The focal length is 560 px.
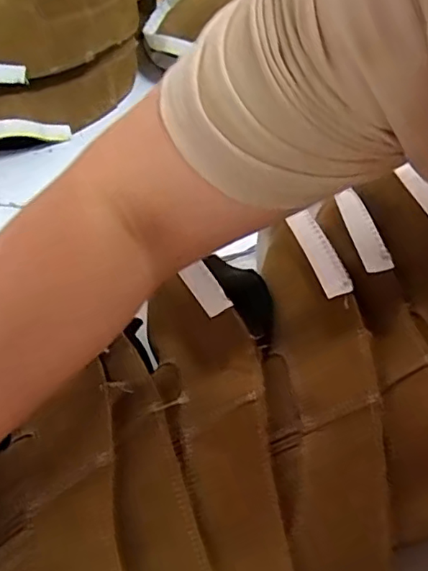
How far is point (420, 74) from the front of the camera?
0.203 m

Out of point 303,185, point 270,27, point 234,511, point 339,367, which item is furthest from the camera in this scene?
point 339,367

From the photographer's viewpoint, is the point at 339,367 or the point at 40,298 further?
the point at 339,367

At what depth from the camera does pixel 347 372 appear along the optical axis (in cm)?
36.1

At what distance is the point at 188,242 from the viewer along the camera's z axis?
0.967 ft

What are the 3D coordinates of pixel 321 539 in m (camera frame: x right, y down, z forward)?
(0.058, 0.139, 0.317)

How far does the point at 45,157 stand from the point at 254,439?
17.53 inches

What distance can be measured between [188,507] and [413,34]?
0.254m

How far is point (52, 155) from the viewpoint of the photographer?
637 mm

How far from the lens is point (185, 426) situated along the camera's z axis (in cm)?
33.5

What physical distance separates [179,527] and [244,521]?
0.118 ft

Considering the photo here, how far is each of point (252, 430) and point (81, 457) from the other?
0.320ft

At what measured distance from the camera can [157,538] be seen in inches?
12.05

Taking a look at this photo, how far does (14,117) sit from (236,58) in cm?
43.5

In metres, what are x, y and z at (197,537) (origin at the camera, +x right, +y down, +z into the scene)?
(-0.009, 0.136, 0.310)

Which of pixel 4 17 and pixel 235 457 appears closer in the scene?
pixel 235 457

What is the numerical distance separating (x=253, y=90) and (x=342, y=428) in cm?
20.3

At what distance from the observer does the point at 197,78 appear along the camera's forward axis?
24.9 centimetres

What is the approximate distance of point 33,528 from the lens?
29.8 centimetres

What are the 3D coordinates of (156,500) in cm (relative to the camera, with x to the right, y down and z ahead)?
(-3.2, 11.7, 31.2)

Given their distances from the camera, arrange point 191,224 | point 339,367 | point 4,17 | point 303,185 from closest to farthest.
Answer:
point 303,185 < point 191,224 < point 339,367 < point 4,17

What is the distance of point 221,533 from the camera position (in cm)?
31.2
